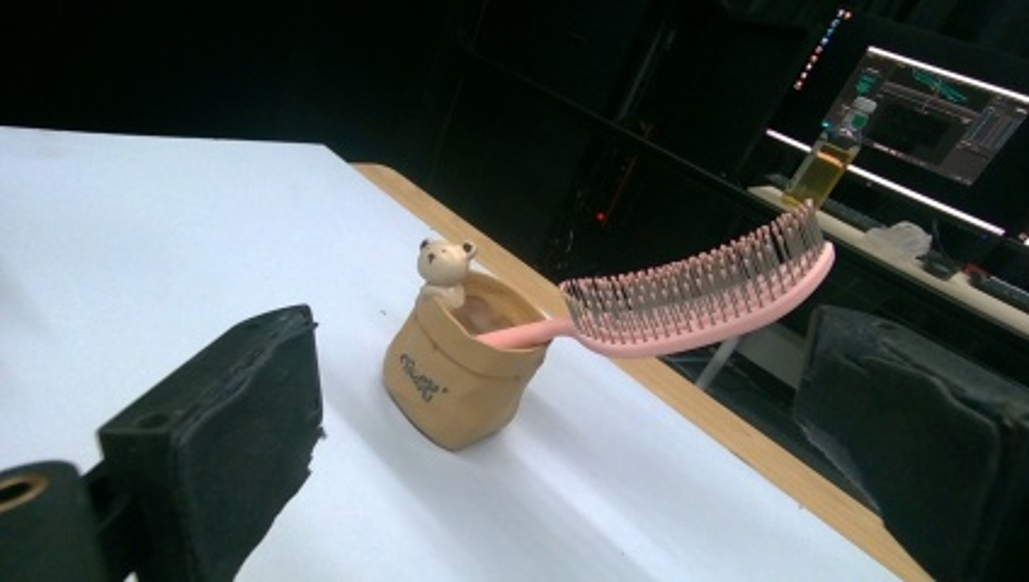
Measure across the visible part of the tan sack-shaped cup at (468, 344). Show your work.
Actual span ≈ 10.3 cm
Edges: (436, 443), (491, 275)
Apparent span = √((491 − 436)² + (443 − 275)²) = 177 px
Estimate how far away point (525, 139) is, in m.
1.481
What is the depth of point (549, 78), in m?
1.435
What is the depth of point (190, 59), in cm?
107.5
